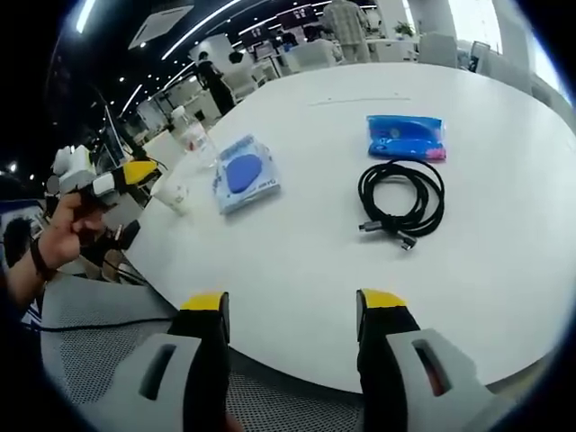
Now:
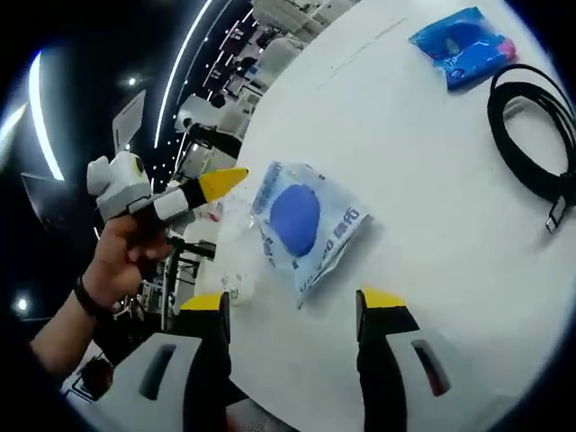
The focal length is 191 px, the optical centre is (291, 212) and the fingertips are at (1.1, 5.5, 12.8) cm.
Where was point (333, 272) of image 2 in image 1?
[247, 204]
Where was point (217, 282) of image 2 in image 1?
[173, 186]
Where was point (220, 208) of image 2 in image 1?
[199, 142]
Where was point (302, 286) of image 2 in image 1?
[227, 206]
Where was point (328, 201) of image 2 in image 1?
[266, 171]
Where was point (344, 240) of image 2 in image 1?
[260, 190]
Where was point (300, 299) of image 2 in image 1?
[222, 212]
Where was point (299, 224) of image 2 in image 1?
[242, 176]
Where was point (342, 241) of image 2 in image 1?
[259, 190]
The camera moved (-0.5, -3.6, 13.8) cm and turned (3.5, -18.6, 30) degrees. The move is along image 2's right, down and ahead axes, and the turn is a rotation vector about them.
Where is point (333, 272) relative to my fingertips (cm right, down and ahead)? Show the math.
Same point in image 1: (247, 204)
Lens distortion: small
Without the rotation = (247, 204) rotated by (-3.5, 18.6, -30) degrees = (312, 222)
Disparity in y = 222 - 272 = -50 px
Pixels from centre = 222 - 212 = 10 px
Depth = (focal length × move down - pixels from centre × move ahead) / disparity = (191 × (-3.6) - 10 × 13.8) / (-50) = (-687.6 - 138) / (-50) = -825.6 / (-50) = 16.5 cm
Right of the camera ≈ 3.8 cm
Down from the camera ≈ 5.5 cm
From the fingertips = (right, down, depth) - fingertips = (3.8, 5.5, 16.5) - (1.1, 5.5, 12.8) = (2.7, 0.0, 3.7) cm
Would closing now pinch that exact spot? no
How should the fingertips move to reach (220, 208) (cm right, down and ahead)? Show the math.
Same point in image 1: (199, 142)
Lens distortion: too large to triangulate
Estimated depth ≈ 31.9 cm
Right of the camera ≈ -12.6 cm
Down from the camera ≈ -0.7 cm
From the fingertips = (right, down, depth) - fingertips = (-12.6, -0.7, 31.9) - (1.1, 5.5, 12.8) = (-13.7, -6.2, 19.1) cm
Would closing now pinch that exact spot? no
